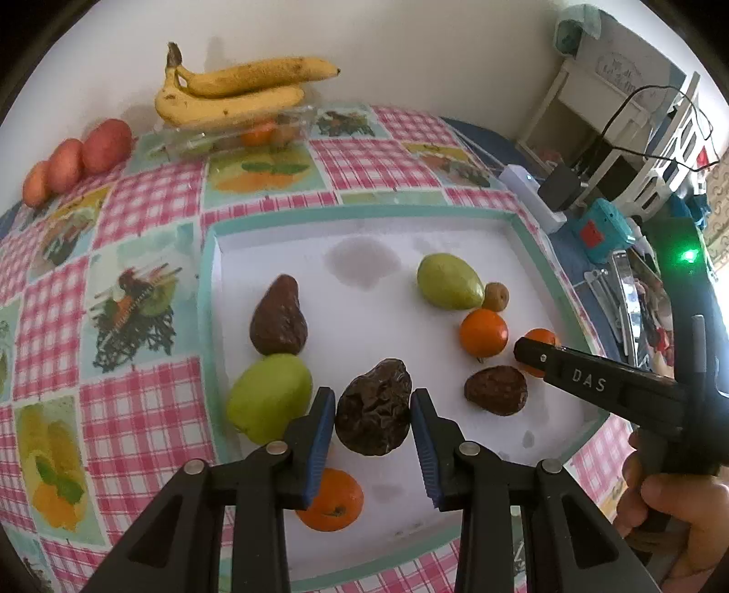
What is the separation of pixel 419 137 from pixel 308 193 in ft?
0.791

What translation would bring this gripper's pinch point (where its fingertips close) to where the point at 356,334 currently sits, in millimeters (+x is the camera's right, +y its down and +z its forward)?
(-8, -26, 56)

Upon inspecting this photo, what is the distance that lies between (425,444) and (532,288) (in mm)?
231

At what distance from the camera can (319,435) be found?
8.7 cm

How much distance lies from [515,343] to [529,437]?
7.7cm

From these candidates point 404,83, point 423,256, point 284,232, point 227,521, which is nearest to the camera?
point 227,521

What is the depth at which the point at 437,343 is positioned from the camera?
197 mm

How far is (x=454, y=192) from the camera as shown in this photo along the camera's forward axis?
281mm

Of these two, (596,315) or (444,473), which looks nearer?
(444,473)

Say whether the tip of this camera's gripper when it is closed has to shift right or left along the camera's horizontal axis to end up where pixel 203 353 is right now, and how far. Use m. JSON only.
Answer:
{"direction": "left", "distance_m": 0.089}

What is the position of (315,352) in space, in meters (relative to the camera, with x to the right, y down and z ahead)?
(-0.034, 0.020, 0.175)

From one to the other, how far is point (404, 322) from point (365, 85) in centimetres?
40.9

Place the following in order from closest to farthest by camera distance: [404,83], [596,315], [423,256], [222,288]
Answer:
[222,288] < [423,256] < [596,315] < [404,83]

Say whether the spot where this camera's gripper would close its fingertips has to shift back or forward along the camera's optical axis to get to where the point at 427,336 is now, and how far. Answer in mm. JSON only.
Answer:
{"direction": "forward", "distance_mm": 68}

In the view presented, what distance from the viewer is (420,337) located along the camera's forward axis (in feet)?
0.645

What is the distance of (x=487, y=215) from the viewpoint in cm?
25.0

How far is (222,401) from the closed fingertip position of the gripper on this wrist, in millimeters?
83

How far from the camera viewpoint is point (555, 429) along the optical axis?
0.191 m

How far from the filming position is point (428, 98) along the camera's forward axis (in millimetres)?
384

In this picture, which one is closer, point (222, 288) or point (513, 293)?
point (222, 288)

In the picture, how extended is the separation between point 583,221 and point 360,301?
400 mm

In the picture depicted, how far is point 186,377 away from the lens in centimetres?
14.9

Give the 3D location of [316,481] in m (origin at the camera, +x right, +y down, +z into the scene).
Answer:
(-0.016, 0.048, 0.074)

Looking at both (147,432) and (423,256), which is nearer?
(147,432)

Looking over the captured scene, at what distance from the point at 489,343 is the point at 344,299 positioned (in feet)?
0.346

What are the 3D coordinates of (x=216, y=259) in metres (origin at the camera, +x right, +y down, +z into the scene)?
(-0.110, -0.044, 0.176)

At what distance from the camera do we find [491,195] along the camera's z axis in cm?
30.1
